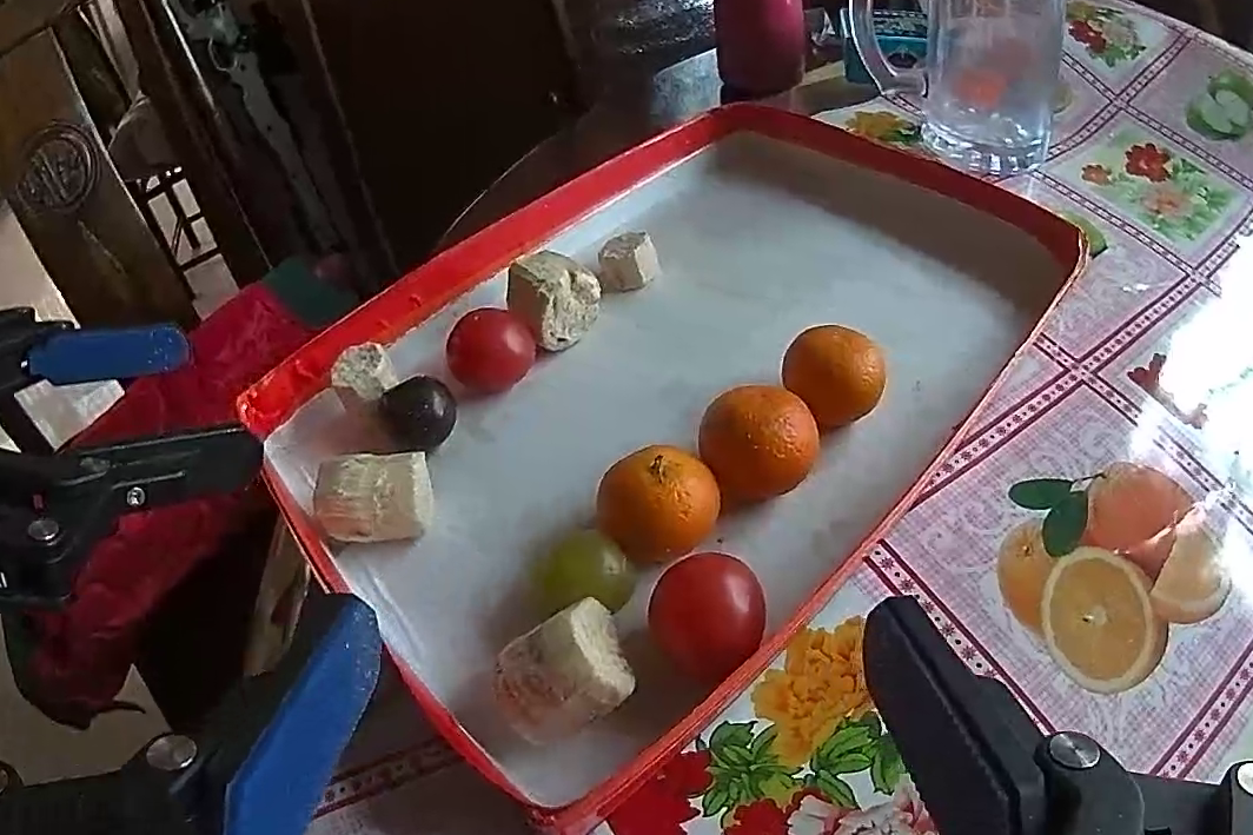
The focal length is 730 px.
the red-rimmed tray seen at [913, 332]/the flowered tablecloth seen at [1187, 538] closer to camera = The flowered tablecloth
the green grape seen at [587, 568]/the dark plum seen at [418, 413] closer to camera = The green grape
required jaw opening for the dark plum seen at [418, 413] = 2.7 cm
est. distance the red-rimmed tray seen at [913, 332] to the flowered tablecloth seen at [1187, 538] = 13.4 cm
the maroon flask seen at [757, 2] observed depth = 47.4 cm
